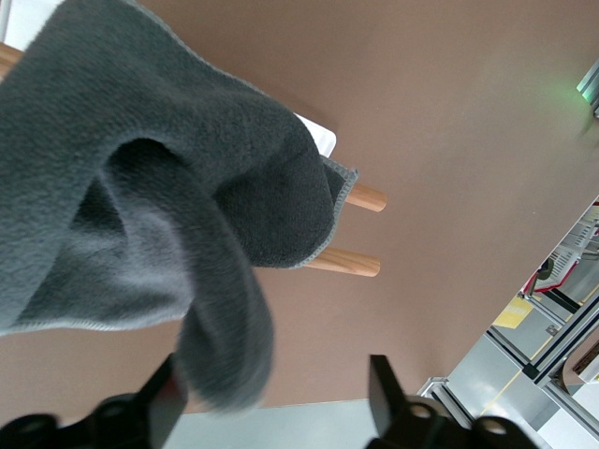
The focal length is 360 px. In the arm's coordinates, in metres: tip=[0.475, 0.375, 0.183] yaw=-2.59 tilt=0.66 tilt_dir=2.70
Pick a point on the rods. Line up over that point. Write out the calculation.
Rods: at (360, 196)
Spot straight below the gripper: (201, 184)
Gap right in the picture ≈ 0.092 m
Gap up in the picture ≈ 0.018 m (measured parallel to the ground, though from here the point appears below the landing spot)
Picture right, in the arm's axes = (cos(yaw), sin(yaw)) = (cos(-2.59), sin(-2.59)) = (-0.852, -0.524)
Picture up, in the arm's axes = (-sin(yaw), cos(yaw)) = (0.524, -0.852)
Move = gap right * picture right + gap up * picture up = 0.092 * (-0.852, -0.524) + 0.018 * (0.524, -0.852) = (-0.069, -0.064) m
Goal = tip + move = (0.475, 0.375) + (-0.069, -0.064) = (0.406, 0.311) m
Distance to move = sqrt((-0.069)^2 + (-0.064)^2) = 0.094 m
Lined up before the move (within 0.02 m)? 0.094 >= 0.02, so no
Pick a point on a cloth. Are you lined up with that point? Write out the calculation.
Cloth: at (141, 187)
Spot straight below the gripper: (201, 184)
Gap right in the picture ≈ -0.034 m
Gap up in the picture ≈ 0.096 m
Picture right, in the arm's axes = (cos(yaw), sin(yaw)) = (cos(-2.59), sin(-2.59)) = (-0.852, -0.524)
Picture up, in the arm's axes = (-sin(yaw), cos(yaw)) = (0.524, -0.852)
Move = gap right * picture right + gap up * picture up = -0.034 * (-0.852, -0.524) + 0.096 * (0.524, -0.852) = (0.079, -0.064) m
Goal = tip + move = (0.475, 0.375) + (0.079, -0.064) = (0.554, 0.311) m
Distance to move = sqrt(0.079^2 + (-0.064)^2) = 0.102 m
Lined up (within 0.02 m)? 0.102 >= 0.02, so no
